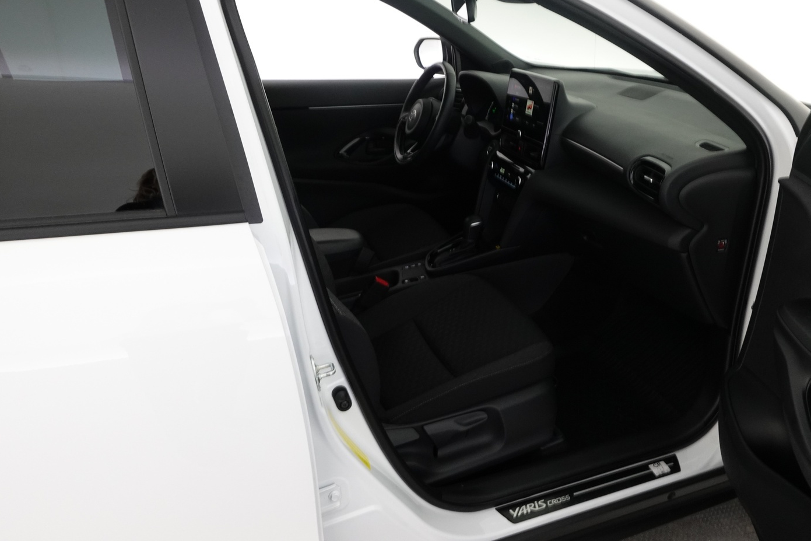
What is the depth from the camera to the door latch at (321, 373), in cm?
93.7
